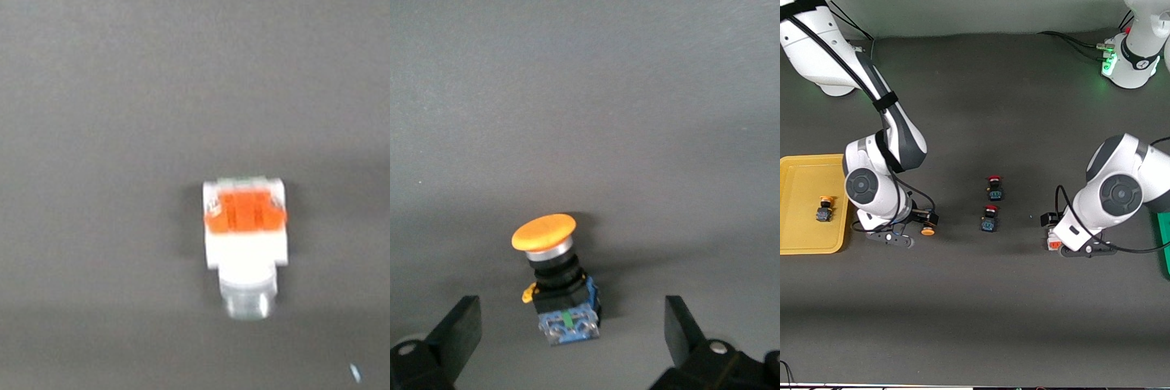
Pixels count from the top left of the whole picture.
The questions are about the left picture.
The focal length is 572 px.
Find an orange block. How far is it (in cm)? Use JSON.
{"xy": [247, 212], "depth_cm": 25.1}
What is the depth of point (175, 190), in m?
0.275
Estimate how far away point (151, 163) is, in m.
0.270
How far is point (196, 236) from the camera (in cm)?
28.2
